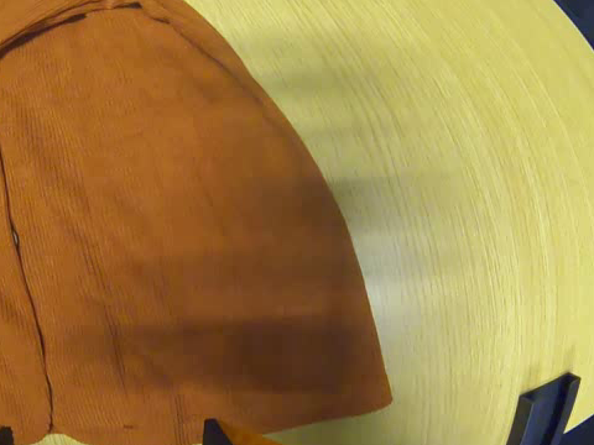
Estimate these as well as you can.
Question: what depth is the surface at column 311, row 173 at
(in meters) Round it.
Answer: 0.23 meters, roughly.

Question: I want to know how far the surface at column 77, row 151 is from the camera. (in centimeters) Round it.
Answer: Estimated at 23 centimeters.

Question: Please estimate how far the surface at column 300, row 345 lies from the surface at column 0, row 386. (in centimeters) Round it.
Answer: Roughly 21 centimeters.

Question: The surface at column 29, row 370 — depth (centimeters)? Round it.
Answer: I'd estimate 21 centimeters.

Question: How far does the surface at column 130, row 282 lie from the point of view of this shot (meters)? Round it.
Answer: Its depth is about 0.22 meters.

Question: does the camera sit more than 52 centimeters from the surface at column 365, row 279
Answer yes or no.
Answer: no

